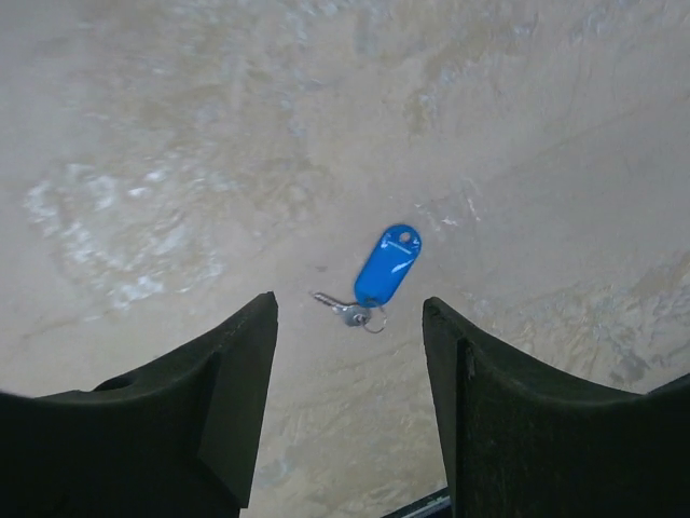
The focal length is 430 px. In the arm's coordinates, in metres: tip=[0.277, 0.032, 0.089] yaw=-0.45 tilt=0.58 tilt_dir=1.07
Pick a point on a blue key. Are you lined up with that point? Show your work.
Blue key: at (399, 247)
Going straight down, the gripper lands at: (345, 251)
Error right in the picture ≈ 0.028 m
Error up in the picture ≈ 0.002 m
Picture right, in the arm's axes = (cos(yaw), sin(yaw)) = (cos(-0.45), sin(-0.45)) = (0.900, -0.435)
Picture up, in the arm's axes = (-sin(yaw), cos(yaw)) = (0.435, 0.900)
Move = error right × picture right + error up × picture up = 0.028 × (0.900, -0.435) + 0.002 × (0.435, 0.900) = (0.026, -0.010) m
Goal = tip + move = (0.277, 0.032) + (0.026, -0.010) = (0.303, 0.022) m
Distance to move = √(0.026² + (-0.010)²) = 0.028 m
Lined up (within 0.02 m)? 0.028 ≥ 0.02, so no
